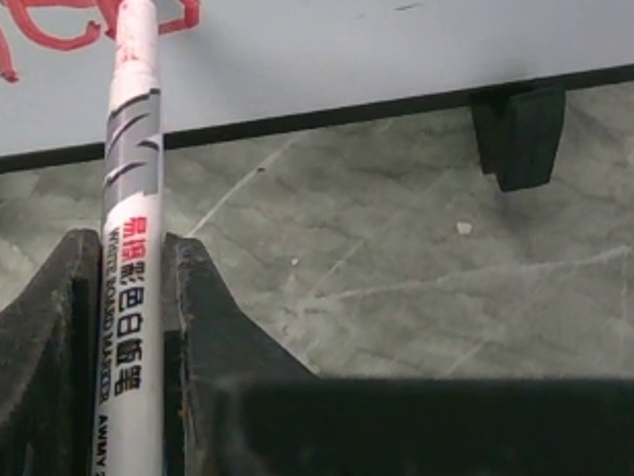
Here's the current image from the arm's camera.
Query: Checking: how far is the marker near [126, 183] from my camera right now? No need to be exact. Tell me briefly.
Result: Relative to the camera, the marker near [126, 183] sits at a depth of 146 mm.
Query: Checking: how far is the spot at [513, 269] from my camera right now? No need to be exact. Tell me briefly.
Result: Relative to the camera, the spot at [513, 269] sits at a depth of 259 mm.
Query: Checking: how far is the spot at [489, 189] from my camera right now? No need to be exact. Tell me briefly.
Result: Relative to the camera, the spot at [489, 189] sits at a depth of 259 mm.
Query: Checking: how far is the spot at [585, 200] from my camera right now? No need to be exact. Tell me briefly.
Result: Relative to the camera, the spot at [585, 200] sits at a depth of 264 mm.
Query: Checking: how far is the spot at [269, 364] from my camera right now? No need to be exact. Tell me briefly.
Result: Relative to the camera, the spot at [269, 364] sits at a depth of 96 mm.
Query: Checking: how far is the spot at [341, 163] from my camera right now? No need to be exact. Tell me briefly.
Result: Relative to the camera, the spot at [341, 163] sits at a depth of 252 mm.
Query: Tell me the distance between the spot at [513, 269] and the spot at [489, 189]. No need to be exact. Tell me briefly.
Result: The 3D distance between the spot at [513, 269] and the spot at [489, 189] comes to 23 mm.
